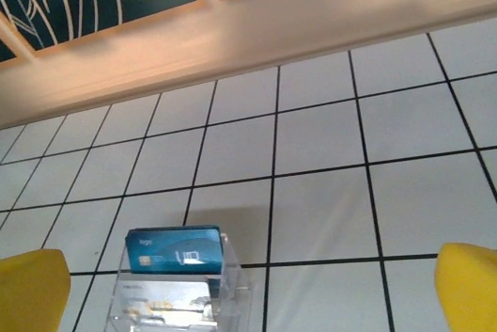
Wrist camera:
[request] What's the remaining forward stroke to the blue credit card near <190, 249> (cm)?
[reply] 16.1 centimetres
[request] what sideways move puts the gripper in line with the blue credit card near <190, 249> (cm)?
[reply] Left: 4.4 centimetres
